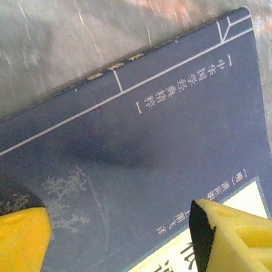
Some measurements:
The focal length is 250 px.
**How far forward along the gripper's pointing direction does the flat rectangular dark blue book near [136, 146] sit relative to the gripper's fingertips?**
18 millimeters.

**Is the flat rectangular dark blue book near [136, 146] left or right of the gripper, and by how much?**
8 millimeters to the right.

**Find how much the flat rectangular dark blue book near [136, 146] is above or below the end effector axis, per the wrist camera.**
18 millimeters up.

